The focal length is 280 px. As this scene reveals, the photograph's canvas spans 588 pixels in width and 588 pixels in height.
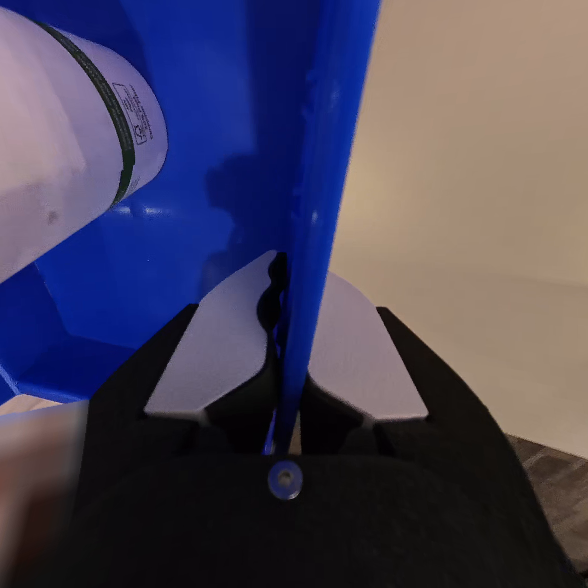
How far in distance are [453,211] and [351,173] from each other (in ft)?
0.44

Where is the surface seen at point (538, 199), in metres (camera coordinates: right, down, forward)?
(0.283, -0.110, 0.331)

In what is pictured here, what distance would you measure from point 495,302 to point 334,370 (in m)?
0.43

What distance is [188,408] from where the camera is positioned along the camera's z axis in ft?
0.21

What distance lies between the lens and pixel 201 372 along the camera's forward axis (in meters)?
0.07

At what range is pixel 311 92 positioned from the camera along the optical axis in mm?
64

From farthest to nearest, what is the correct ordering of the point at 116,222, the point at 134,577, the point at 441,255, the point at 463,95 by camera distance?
the point at 441,255, the point at 463,95, the point at 116,222, the point at 134,577

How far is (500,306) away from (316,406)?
0.45 m

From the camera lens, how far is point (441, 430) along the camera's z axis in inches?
2.45

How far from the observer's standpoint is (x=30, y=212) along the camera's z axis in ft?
0.23

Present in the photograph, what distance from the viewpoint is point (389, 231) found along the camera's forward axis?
0.37 m

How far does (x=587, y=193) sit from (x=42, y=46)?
47.2cm

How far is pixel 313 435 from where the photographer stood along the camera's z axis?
9.2 centimetres

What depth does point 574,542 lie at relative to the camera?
2153 mm

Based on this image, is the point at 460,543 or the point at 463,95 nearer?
the point at 460,543

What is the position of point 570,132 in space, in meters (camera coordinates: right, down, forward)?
(0.286, -0.168, 0.293)

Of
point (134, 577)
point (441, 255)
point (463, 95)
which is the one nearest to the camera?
point (134, 577)

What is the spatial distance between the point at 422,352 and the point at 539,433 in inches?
27.34

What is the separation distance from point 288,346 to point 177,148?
122 millimetres

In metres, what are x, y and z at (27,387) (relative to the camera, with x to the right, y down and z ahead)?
(-0.191, 0.066, 0.204)

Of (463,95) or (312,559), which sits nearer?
(312,559)

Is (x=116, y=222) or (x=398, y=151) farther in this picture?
(x=398, y=151)

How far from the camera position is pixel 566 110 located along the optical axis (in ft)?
0.93
